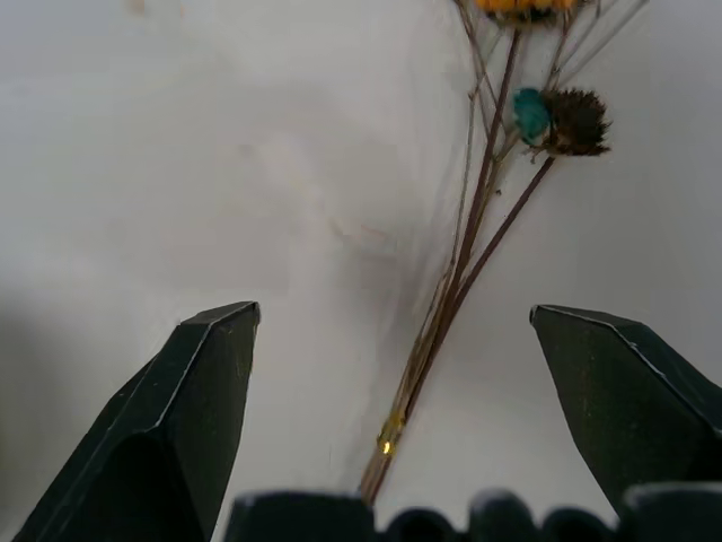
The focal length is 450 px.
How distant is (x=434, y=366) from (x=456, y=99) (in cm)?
9.5

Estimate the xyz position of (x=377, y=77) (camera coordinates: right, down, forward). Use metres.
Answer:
(0.007, -0.069, 0.159)

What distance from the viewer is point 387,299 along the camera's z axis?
156 mm

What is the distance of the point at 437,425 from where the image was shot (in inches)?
6.02

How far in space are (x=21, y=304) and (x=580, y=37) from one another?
0.219 metres

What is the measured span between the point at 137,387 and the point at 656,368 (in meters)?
0.077

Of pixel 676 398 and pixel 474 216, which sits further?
pixel 474 216

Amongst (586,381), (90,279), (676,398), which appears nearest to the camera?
(676,398)

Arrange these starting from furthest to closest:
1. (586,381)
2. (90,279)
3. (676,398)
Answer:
(90,279), (586,381), (676,398)

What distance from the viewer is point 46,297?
0.152 meters

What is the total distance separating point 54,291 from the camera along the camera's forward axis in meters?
0.152

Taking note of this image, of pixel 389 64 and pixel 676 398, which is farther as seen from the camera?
pixel 389 64

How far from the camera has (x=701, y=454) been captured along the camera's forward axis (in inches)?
2.37

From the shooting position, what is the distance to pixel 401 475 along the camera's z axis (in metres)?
0.152

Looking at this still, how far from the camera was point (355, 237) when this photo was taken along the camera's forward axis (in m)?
0.157

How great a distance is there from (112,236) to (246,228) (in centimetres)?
4.7

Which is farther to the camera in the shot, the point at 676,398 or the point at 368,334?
the point at 368,334

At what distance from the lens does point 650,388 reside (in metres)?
0.067

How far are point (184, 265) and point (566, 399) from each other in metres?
0.124

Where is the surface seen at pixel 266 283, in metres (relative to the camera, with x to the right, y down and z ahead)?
(-0.032, 0.005, 0.155)

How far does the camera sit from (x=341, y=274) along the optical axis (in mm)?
156

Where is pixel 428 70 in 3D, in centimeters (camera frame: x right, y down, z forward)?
(2.5, -7.2, 15.9)
